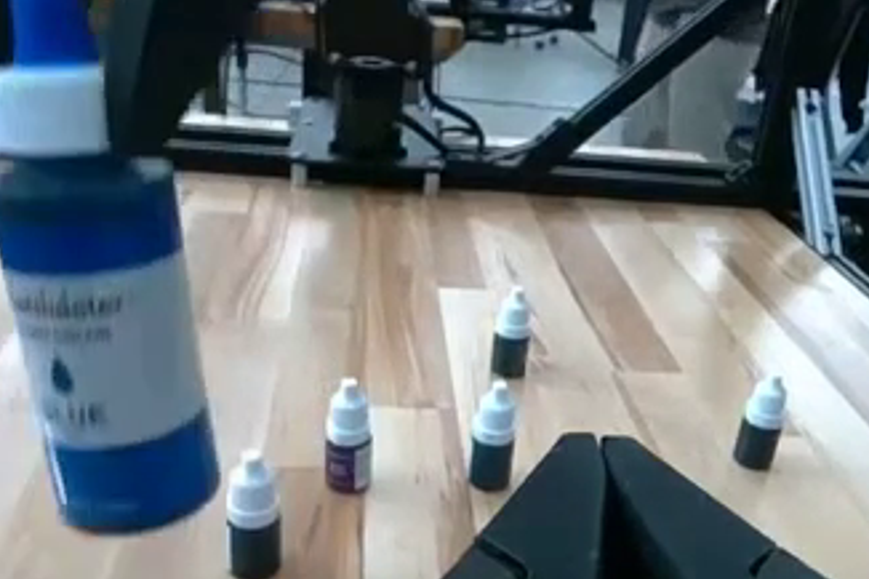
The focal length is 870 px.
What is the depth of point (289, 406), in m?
0.41
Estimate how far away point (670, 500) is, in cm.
8.5
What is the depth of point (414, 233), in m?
0.63
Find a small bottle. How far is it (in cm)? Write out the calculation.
Location: (350, 412)
Endpoints: (349, 377), (349, 492)
Size in pixels = 492 − 377 = 115 px
True size ≈ 4.9 cm
Distance = focal length × true size / size in pixels = 870 × 4.9 / 115 = 37.1 cm
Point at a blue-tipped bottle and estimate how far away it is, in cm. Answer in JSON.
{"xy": [78, 201], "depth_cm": 15.9}
